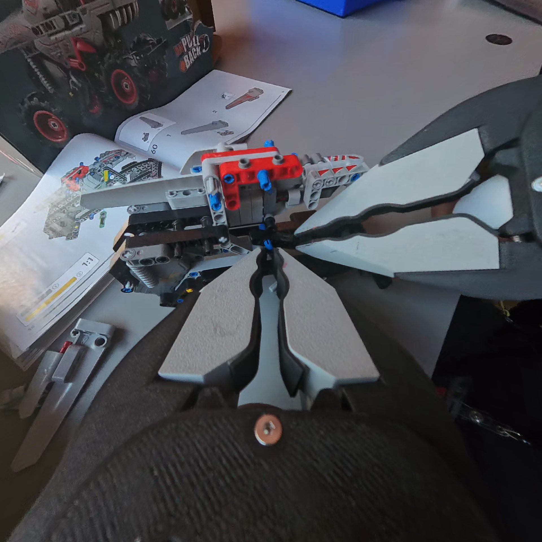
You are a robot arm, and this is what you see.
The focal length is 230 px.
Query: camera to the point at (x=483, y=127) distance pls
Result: 9.9 cm
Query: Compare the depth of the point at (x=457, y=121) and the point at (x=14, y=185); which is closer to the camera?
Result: The point at (x=457, y=121)
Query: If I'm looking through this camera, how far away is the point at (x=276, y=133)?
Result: 26.1 cm
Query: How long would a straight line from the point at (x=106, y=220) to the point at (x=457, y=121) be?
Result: 25.0 cm
